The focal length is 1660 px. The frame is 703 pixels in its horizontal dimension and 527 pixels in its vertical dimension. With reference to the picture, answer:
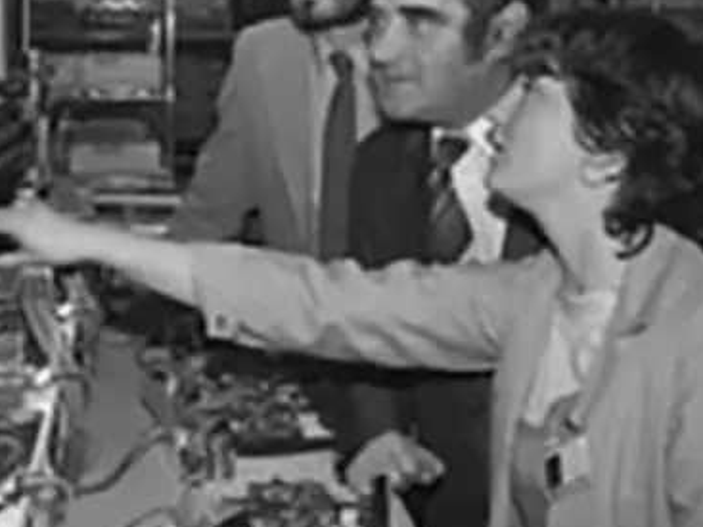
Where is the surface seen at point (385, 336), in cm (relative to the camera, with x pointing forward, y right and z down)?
(214, 4, 9)

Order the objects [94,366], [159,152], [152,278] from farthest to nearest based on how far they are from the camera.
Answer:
[159,152], [94,366], [152,278]

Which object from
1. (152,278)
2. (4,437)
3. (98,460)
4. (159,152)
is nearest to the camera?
(4,437)

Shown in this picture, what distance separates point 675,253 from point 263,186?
160 centimetres

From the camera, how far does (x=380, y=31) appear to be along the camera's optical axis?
2.43 meters

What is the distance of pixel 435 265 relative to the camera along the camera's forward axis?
2.19 metres

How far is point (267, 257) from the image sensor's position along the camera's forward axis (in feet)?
7.03

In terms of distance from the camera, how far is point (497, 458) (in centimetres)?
196

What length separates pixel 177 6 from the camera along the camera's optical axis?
5461 mm

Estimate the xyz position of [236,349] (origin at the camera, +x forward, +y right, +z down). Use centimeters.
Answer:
(315, -22, 16)

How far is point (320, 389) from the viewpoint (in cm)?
285

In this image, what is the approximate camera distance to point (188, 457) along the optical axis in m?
2.41

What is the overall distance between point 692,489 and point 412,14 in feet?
3.23

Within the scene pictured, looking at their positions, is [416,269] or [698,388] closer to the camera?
[698,388]

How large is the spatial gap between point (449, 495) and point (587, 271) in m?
0.74

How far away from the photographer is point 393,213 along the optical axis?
2.66 meters

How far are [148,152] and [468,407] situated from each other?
271 cm

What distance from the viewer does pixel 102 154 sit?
4.98 m

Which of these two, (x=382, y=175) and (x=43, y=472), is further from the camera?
(x=382, y=175)

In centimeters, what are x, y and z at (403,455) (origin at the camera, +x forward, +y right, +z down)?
(236, 7, 27)

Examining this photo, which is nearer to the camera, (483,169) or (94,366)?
(483,169)

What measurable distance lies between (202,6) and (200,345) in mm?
2512

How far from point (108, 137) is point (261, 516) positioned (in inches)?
122
